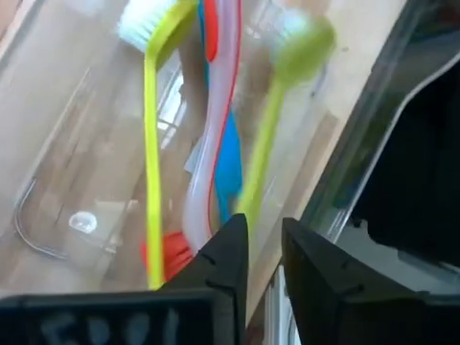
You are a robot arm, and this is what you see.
> The gripper must shift which way to line up with the blue brush, left or right?
a: left
b: right
a
> Forward distance along the approach axis, fingertips to the slim yellow-green handle at (251, 197)?
a: 7 centimetres
b: 17 centimetres
c: 11 centimetres
c
> Tell me how much farther the gripper must advance to line up with the blue brush.
a: 5 centimetres
b: 10 centimetres
b
